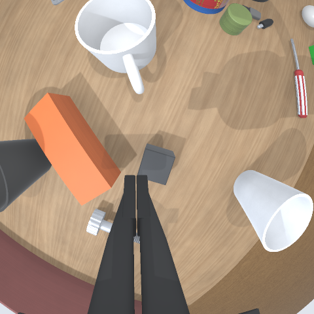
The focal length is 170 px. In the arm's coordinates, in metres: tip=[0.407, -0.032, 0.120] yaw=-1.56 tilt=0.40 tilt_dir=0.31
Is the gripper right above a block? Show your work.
Block: pixel (156, 163)
Where the gripper would land: (145, 156)
Offset right in the image ≈ 0.013 m
Offset up in the image ≈ -0.009 m
Image right, in the arm's axes = (cos(yaw), sin(yaw)) = (cos(-1.56), sin(-1.56)) = (0.011, -1.000)
Image up, in the arm's axes = (-sin(yaw), cos(yaw)) = (1.000, 0.011)
Move = offset right * image right + offset up * image up = 0.013 * (0.011, -1.000) + (-0.009) * (1.000, 0.011) = (-0.009, -0.013) m
Goal = tip + move = (0.407, -0.032) + (-0.009, -0.013) = (0.398, -0.045) m
Length of the move = sqrt((-0.009)^2 + (-0.013)^2) = 0.016 m
Lined up (within 0.02 m)? 0.016 < 0.02, so yes
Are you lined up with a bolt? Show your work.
Bolt: pixel (102, 224)
Where the gripper would land: (145, 156)
Offset right in the image ≈ -0.062 m
Offset up in the image ≈ -0.105 m
Image right, in the arm's axes = (cos(yaw), sin(yaw)) = (cos(-1.56), sin(-1.56)) = (0.011, -1.000)
Image up, in the arm's axes = (-sin(yaw), cos(yaw)) = (1.000, 0.011)
Move = offset right * image right + offset up * image up = -0.062 * (0.011, -1.000) + (-0.105) * (1.000, 0.011) = (-0.106, 0.061) m
Goal = tip + move = (0.407, -0.032) + (-0.106, 0.061) = (0.301, 0.029) m
Length of the move = sqrt((-0.106)^2 + 0.061^2) = 0.122 m
Lined up (within 0.02 m)? 0.122 >= 0.02, so no
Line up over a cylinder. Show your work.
Cylinder: pixel (235, 19)
Where the gripper would land: (145, 156)
Offset right in the image ≈ 0.110 m
Offset up in the image ≈ 0.171 m
Image right, in the arm's axes = (cos(yaw), sin(yaw)) = (cos(-1.56), sin(-1.56)) = (0.011, -1.000)
Image up, in the arm's axes = (-sin(yaw), cos(yaw)) = (1.000, 0.011)
Move = offset right * image right + offset up * image up = 0.110 * (0.011, -1.000) + 0.171 * (1.000, 0.011) = (0.172, -0.108) m
Goal = tip + move = (0.407, -0.032) + (0.172, -0.108) = (0.579, -0.140) m
Length of the move = sqrt(0.172^2 + (-0.108)^2) = 0.203 m
Lined up to begin with (within 0.02 m)? 0.203 >= 0.02, so no
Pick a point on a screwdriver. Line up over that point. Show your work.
Screwdriver: pixel (300, 87)
Where the gripper would land: (145, 156)
Offset right in the image ≈ 0.232 m
Offset up in the image ≈ 0.103 m
Image right, in the arm's axes = (cos(yaw), sin(yaw)) = (cos(-1.56), sin(-1.56)) = (0.011, -1.000)
Image up, in the arm's axes = (-sin(yaw), cos(yaw)) = (1.000, 0.011)
Move = offset right * image right + offset up * image up = 0.232 * (0.011, -1.000) + 0.103 * (1.000, 0.011) = (0.106, -0.231) m
Goal = tip + move = (0.407, -0.032) + (0.106, -0.231) = (0.513, -0.263) m
Length of the move = sqrt(0.106^2 + (-0.231)^2) = 0.254 m
Lined up to begin with (within 0.02 m)? 0.254 >= 0.02, so no
